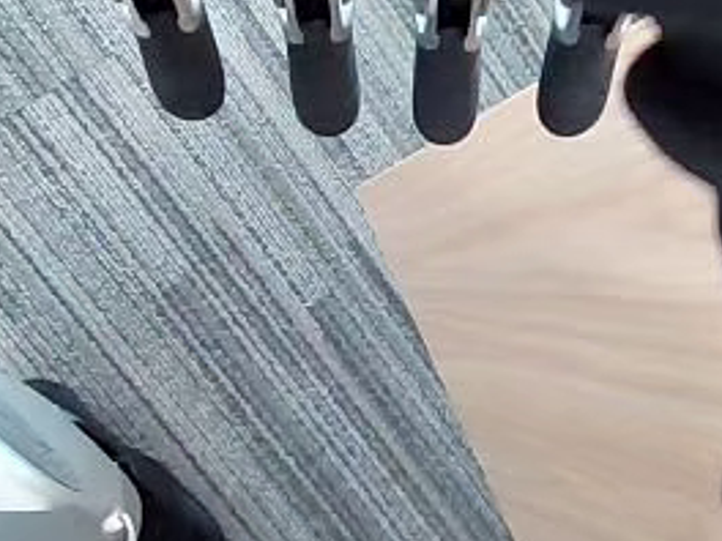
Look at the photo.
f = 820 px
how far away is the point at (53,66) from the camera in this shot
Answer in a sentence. From the viewpoint of this photo, the point at (53,66) is 567 mm away.
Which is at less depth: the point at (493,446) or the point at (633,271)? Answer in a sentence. In this photo, of the point at (493,446) and the point at (633,271), the one closer to the camera is the point at (633,271).
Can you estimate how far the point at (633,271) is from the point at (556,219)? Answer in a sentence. The direct distance between the point at (556,219) and the point at (633,271) works out to 45 mm.
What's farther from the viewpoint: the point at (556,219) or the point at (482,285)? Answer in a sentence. Between the point at (556,219) and the point at (482,285), the more distant from the lens is the point at (482,285).
